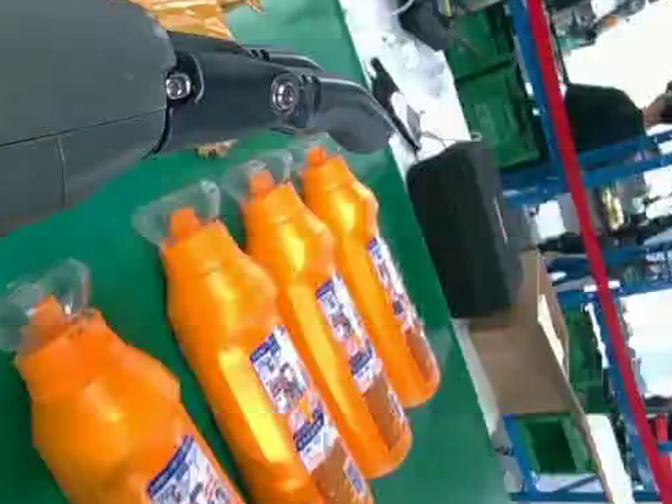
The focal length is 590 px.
Q: Of the two, the spot at (280, 488) and the spot at (94, 455), which is closest to the camera?
A: spot at (94, 455)
Q: From where this photo was taken, how far away is the spot at (62, 365) in cm?
A: 27
Q: Estimate the camera's range to the spot at (324, 492). (Unit: cm)
A: 40
Q: Give the depth of the spot at (83, 427) relative to the camera. (Unit: cm)
A: 27
Q: i need the depth for the spot at (271, 329)
(Unit: cm)
A: 39
Q: What depth would a depth sensor at the camera report for the spot at (198, 266) in cm?
A: 37
Q: how far is the spot at (324, 492) from the spot at (83, 427) in real life
(Unit: cm)
A: 19
